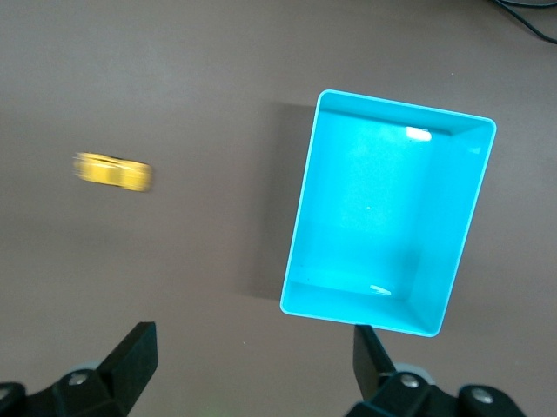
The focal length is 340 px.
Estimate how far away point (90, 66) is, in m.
0.532
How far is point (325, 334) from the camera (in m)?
0.609
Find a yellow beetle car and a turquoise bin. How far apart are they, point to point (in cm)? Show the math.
Yellow beetle car: at (132, 175), depth: about 55.9 cm
Turquoise bin: at (395, 169), depth: about 55.5 cm
Difference across the image: about 43.6 cm
Depth difference = 55.9 - 55.5 = 0.4 cm
Straight-line distance = sqrt(difference across the image^2 + depth difference^2) = sqrt(43.6^2 + 0.4^2) = 43.6 cm
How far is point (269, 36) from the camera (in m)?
0.521
